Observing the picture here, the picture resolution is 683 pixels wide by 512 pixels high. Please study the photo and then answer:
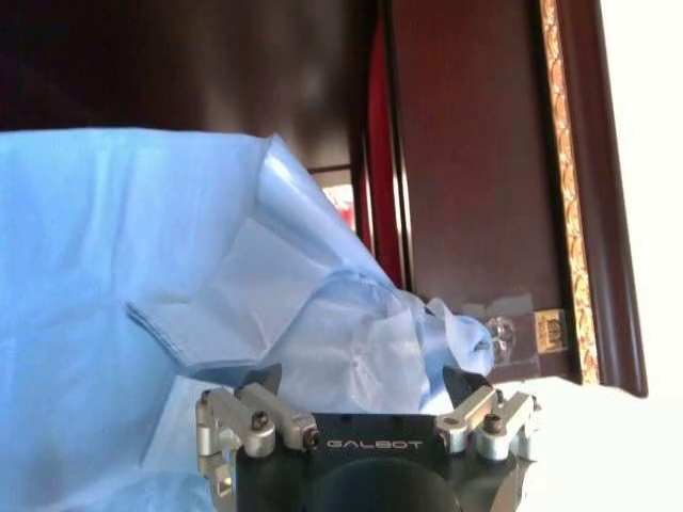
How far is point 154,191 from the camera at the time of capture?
0.285 meters

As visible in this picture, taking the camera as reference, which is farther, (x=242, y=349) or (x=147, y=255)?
(x=147, y=255)

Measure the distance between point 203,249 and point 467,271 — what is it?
0.216m

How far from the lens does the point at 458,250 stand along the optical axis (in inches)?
11.31

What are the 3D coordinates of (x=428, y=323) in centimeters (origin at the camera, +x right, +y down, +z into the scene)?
(6.2, 3.6, 26.3)

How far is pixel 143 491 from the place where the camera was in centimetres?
24.7

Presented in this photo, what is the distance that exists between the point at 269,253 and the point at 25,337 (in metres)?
0.191

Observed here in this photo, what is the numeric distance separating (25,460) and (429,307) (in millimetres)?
309

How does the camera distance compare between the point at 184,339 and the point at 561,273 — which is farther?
the point at 561,273

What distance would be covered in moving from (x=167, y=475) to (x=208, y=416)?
126 millimetres

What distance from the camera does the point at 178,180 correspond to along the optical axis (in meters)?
0.288

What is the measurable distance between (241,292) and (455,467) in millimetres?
184

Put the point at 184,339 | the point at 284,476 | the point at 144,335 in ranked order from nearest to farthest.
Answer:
the point at 284,476 < the point at 184,339 < the point at 144,335

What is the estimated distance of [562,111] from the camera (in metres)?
0.286

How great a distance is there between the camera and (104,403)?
258 millimetres

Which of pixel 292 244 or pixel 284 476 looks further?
pixel 292 244

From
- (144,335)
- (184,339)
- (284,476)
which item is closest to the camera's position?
(284,476)

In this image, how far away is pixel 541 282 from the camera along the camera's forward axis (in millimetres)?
285

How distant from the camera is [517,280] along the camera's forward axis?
28.5 cm

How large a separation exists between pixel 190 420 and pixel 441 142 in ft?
0.819

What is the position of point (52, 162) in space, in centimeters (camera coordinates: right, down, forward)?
(-23.6, -5.9, 27.6)

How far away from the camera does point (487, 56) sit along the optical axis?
11.94 inches

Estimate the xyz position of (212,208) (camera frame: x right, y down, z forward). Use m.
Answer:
(-0.110, -0.032, 0.285)
